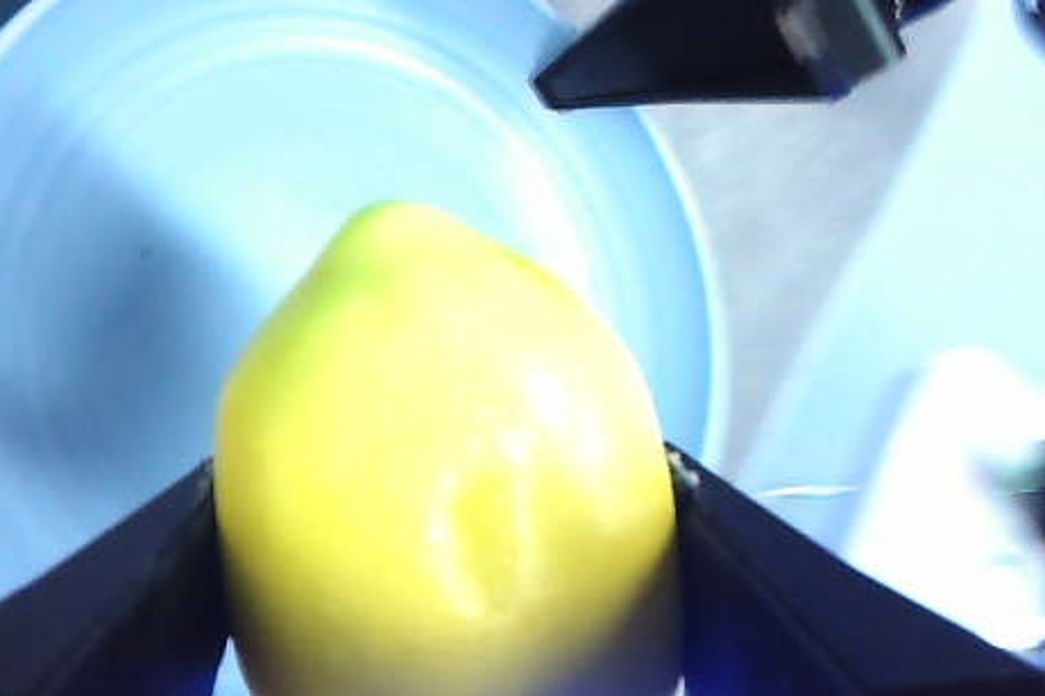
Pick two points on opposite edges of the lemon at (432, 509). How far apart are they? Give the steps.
Physical size: about 5.0 cm
Edge pixels: (218, 516), (672, 503)
Size in pixels = sqrt((672 - 218)^2 + (516 - 503)^2) = 454 px
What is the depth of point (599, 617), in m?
0.104
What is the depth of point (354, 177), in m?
0.288
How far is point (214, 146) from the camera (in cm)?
27.9
